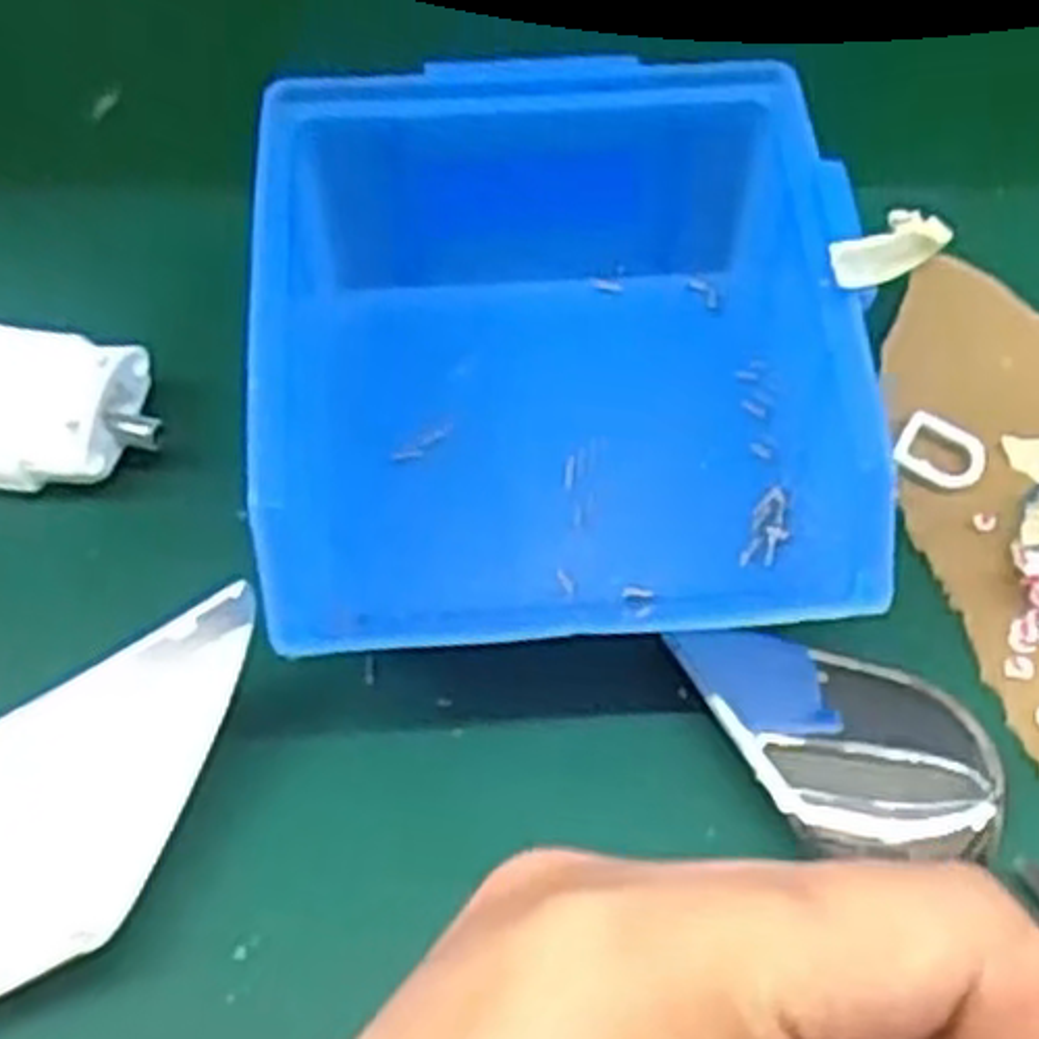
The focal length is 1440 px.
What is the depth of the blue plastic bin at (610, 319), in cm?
31.6
